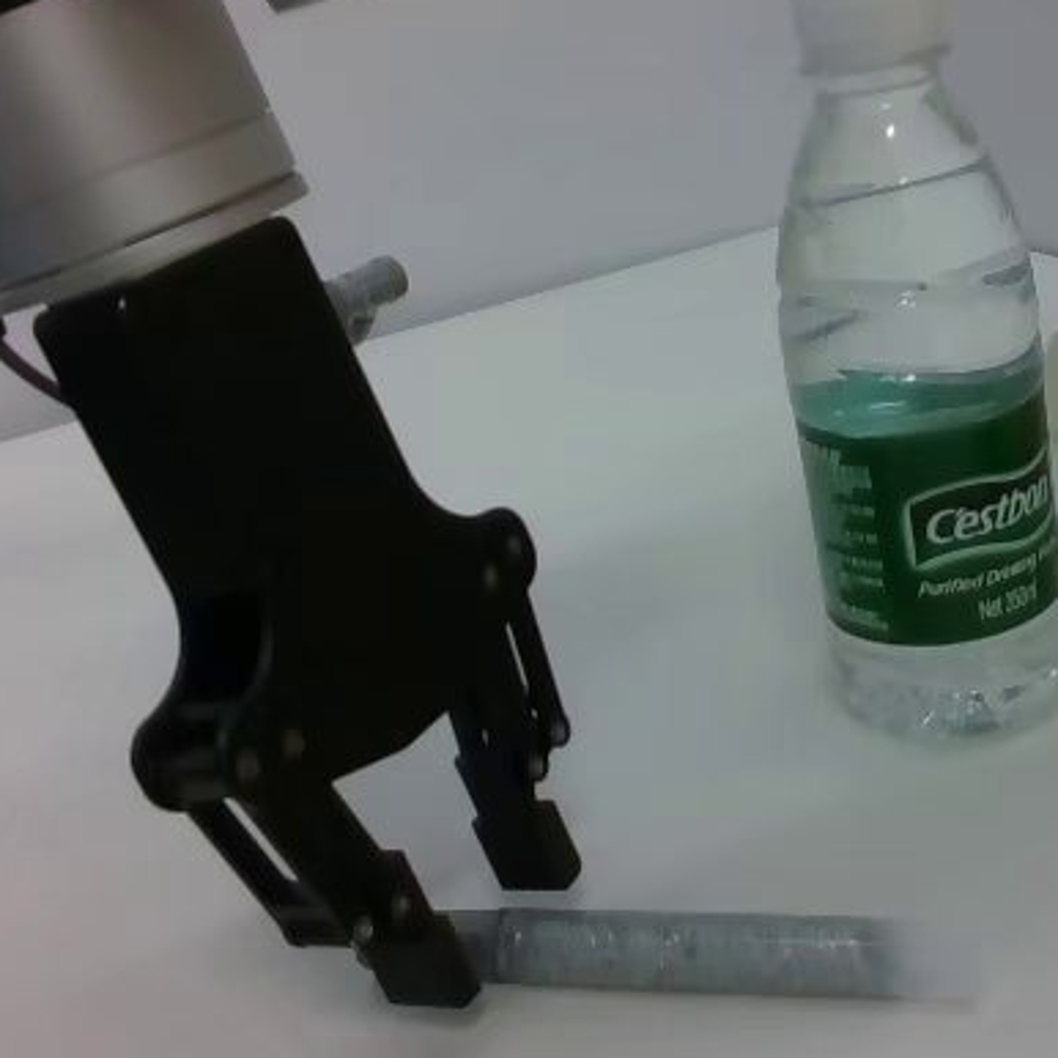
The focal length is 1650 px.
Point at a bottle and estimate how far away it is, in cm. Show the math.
Pixel: (925, 401)
Opposite edges: (785, 366), (1041, 336)
Apparent size = √((1041 - 785)² + (366 - 336)²) = 258 px
True size ≈ 5.9 cm
Depth = focal length · true size / apparent size = 1650 · 5.9 / 258 = 37.7 cm
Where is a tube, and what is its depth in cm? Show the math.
Pixel: (686, 955)
Opposite edges: (677, 992), (679, 913)
Apparent size = √((679 - 677)² + (992 - 913)²) = 79 px
True size ≈ 1.6 cm
Depth = focal length · true size / apparent size = 1650 · 1.6 / 79 = 33.4 cm
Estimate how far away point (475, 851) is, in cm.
40.3
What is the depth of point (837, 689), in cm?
44.8
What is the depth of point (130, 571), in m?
0.61
